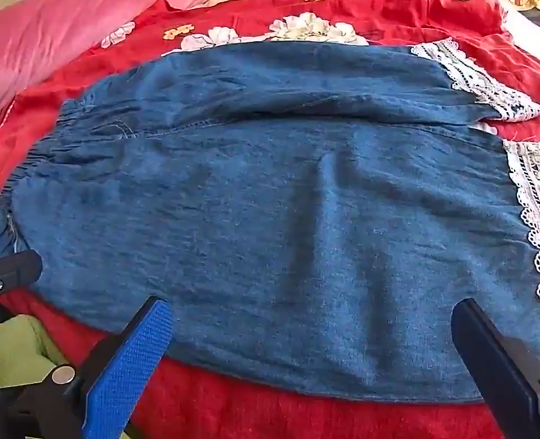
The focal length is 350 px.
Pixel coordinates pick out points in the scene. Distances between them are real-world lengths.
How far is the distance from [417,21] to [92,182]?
20.35 inches

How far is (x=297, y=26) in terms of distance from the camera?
46.8 centimetres

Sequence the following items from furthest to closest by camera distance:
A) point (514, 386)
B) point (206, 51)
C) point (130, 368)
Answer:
1. point (206, 51)
2. point (130, 368)
3. point (514, 386)

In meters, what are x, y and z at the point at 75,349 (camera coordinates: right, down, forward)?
(-0.138, 0.090, 0.201)

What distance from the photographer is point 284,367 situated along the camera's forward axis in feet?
0.536

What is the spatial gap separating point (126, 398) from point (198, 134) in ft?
0.771

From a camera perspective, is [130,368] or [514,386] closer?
[514,386]

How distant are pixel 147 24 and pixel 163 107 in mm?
493

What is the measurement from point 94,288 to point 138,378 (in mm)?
142

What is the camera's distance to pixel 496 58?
0.340 m

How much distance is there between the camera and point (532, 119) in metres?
0.246

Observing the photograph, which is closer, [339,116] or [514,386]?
[514,386]

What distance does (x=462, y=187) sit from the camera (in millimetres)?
217

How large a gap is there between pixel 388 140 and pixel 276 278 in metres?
0.138

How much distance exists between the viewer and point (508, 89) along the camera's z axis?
0.269 metres

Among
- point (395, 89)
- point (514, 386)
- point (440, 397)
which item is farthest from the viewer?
point (395, 89)

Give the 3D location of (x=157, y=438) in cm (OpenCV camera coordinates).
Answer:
(-7.6, 13.9, 18.1)

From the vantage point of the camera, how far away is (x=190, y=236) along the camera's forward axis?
221 millimetres

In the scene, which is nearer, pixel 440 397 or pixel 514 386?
pixel 514 386

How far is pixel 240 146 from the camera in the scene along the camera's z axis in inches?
10.31

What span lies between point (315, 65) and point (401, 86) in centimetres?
9.8

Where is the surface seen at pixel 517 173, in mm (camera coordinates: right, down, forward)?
(187, -34, 213)

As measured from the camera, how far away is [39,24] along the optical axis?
0.500 meters
